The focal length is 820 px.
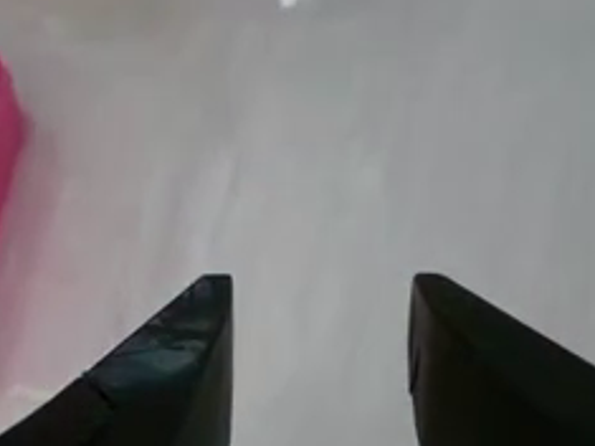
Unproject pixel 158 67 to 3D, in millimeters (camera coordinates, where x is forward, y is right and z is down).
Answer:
(470, -82, -91)

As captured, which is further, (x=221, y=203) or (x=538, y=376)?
(x=221, y=203)

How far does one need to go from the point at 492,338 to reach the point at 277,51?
1.314 ft

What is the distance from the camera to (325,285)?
0.44m

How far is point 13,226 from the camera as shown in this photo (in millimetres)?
450

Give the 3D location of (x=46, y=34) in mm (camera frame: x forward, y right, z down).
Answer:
(474, -150, -113)

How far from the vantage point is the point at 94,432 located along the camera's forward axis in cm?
6.6

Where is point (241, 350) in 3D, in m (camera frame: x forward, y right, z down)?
(0.436, -0.030, 0.067)

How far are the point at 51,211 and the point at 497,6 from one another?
280 mm

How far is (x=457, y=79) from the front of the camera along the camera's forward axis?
466 millimetres

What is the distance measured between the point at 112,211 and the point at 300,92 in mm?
125

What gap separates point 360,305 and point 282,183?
0.08m

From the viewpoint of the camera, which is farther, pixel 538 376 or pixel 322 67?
pixel 322 67

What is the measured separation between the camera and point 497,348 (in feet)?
0.28

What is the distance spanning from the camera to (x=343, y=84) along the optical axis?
1.530ft

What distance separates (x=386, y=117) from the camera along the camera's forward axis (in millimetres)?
462

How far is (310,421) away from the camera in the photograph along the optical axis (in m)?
0.43

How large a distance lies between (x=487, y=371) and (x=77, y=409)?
0.04m

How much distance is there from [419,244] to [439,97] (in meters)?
0.09

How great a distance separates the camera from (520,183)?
45.3cm
